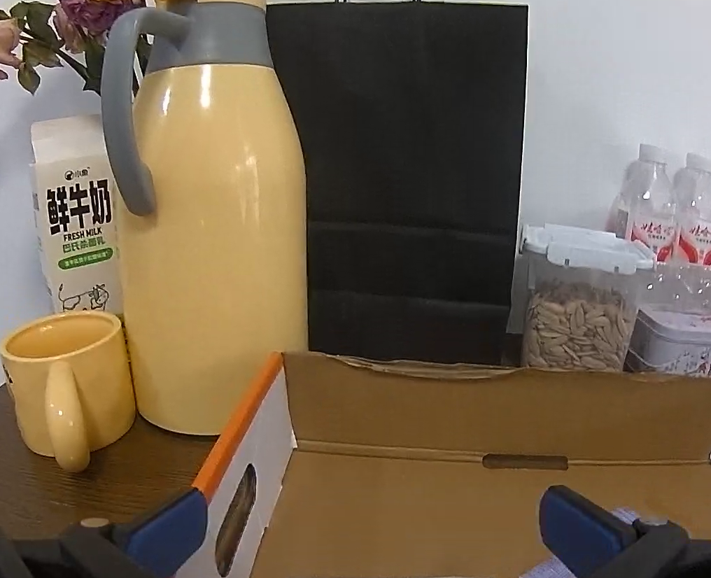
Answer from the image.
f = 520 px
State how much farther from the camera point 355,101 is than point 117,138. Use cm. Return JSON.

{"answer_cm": 16.4}

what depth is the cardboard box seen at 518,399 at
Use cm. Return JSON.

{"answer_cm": 30.9}

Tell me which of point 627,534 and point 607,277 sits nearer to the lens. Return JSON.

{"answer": "point 627,534"}

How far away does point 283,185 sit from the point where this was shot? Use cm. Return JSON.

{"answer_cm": 34.2}

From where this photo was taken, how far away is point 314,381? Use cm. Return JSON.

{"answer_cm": 31.8}

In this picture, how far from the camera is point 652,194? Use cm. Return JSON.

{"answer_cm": 48.8}

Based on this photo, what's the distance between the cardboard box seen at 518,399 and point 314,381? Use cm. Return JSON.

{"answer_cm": 12.7}

